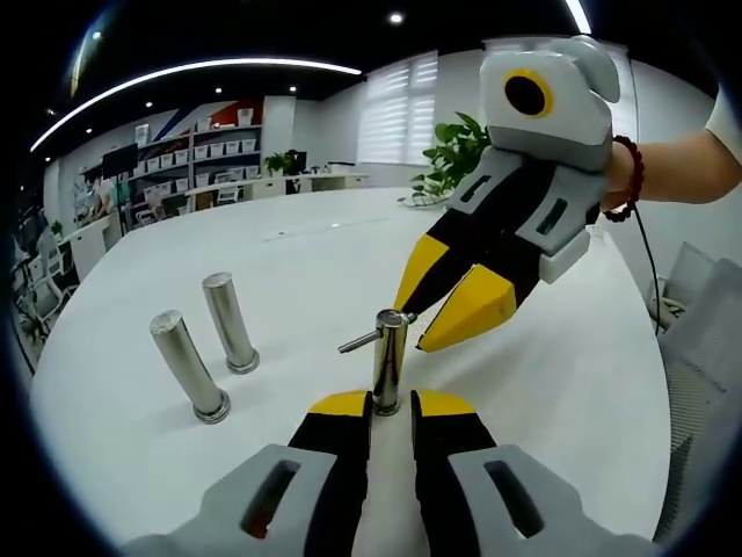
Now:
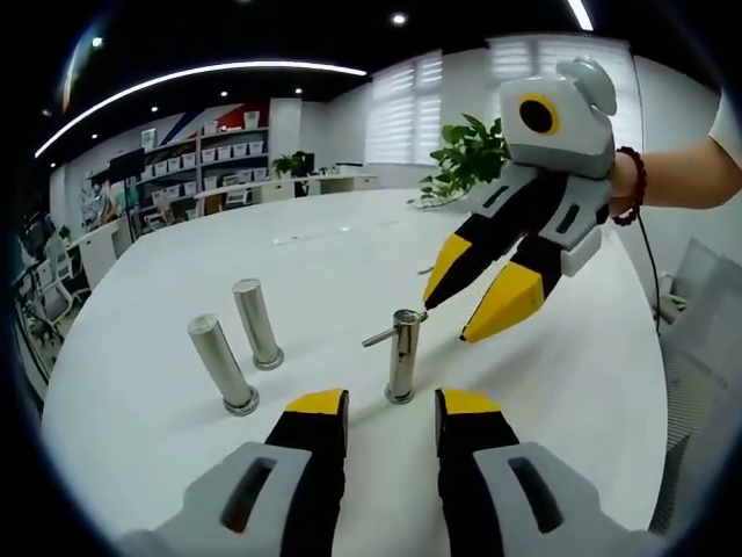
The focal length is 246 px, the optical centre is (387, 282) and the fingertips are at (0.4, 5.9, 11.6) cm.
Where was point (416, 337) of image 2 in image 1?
[403, 341]
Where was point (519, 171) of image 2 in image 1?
[502, 158]
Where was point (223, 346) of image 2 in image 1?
[188, 346]
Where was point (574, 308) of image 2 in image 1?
[560, 310]
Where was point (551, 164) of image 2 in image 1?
[539, 151]
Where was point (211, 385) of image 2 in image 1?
[178, 389]
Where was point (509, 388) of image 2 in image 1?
[488, 390]
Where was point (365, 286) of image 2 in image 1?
[350, 284]
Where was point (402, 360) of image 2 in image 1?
[387, 367]
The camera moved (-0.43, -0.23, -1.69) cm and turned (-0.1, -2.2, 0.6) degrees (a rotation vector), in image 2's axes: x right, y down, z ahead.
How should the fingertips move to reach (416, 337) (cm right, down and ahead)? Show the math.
In image 1: (403, 341)
Lens distortion: small
Corrected for the turn = (403, 341) rotated by (0.1, 2.2, -0.6) degrees = (413, 341)
Parallax in y = 341 − 337 = 4 px, too small to triangulate
Estimated depth ≈ 12.2 cm
Right of the camera = (x − centre x) × depth / focal length = (416 − 387) × 12.2 / 246 = 1.4 cm
Down from the camera = (y − centre y) × depth / focal length = (337 − 282) × 12.2 / 246 = 2.7 cm
Offset = (right, down, depth) − fingertips = (1.4, 2.7, 12.2) − (0.4, 5.9, 11.6) = (1.0, -3.2, 0.6) cm
Is that point where the fingertips would close? no
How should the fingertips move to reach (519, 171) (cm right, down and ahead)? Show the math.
In image 1: (502, 158)
Lens distortion: too large to triangulate
Estimated depth ≈ 14.4 cm
Right of the camera ≈ 9.4 cm
Down from the camera ≈ -8.0 cm
Offset = (right, down, depth) − fingertips = (9.4, -8.0, 14.4) − (0.4, 5.9, 11.6) = (9.0, -13.9, 2.8) cm
Is that point where the fingertips would close? no
